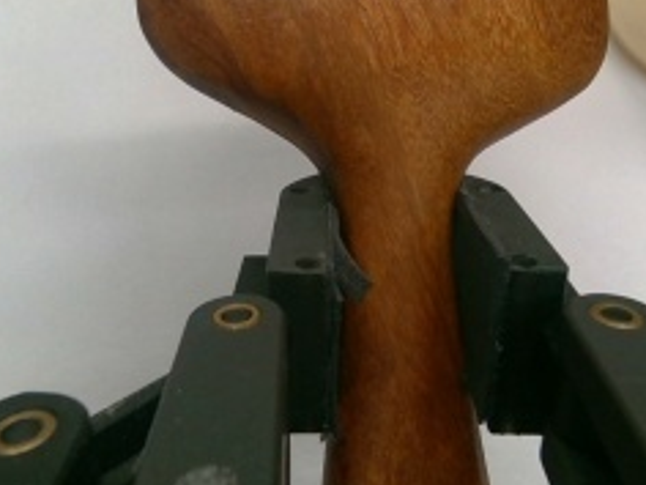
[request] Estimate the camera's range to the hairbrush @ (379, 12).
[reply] around 82 mm
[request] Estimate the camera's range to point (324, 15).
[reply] around 82 mm
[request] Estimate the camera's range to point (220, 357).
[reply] around 64 mm
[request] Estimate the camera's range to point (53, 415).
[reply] around 61 mm
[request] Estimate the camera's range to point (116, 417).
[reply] around 67 mm
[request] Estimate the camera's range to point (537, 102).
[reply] around 90 mm
